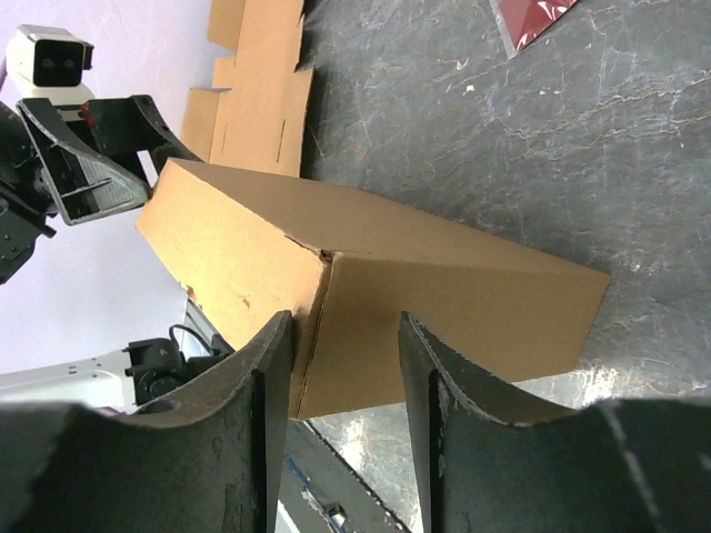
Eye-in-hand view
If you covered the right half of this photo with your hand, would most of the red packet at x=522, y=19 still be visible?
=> No
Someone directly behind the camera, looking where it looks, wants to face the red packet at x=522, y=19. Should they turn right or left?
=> Right
